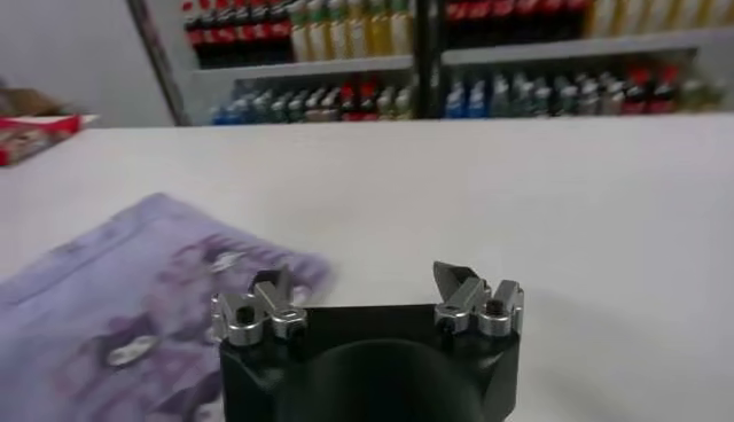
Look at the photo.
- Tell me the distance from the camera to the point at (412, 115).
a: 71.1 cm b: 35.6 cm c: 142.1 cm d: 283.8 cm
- c: 142.1 cm
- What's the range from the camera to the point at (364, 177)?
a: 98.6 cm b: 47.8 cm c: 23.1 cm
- b: 47.8 cm
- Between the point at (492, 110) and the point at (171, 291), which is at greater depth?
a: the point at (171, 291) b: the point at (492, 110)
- b: the point at (492, 110)
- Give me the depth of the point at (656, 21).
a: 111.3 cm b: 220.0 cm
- a: 111.3 cm
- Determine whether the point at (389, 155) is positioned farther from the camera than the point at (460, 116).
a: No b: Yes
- a: No
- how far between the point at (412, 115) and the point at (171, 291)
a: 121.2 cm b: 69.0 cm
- a: 121.2 cm
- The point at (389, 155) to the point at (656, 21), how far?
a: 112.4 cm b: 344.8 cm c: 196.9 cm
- a: 112.4 cm
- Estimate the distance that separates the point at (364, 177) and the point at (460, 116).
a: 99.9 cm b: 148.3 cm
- a: 99.9 cm
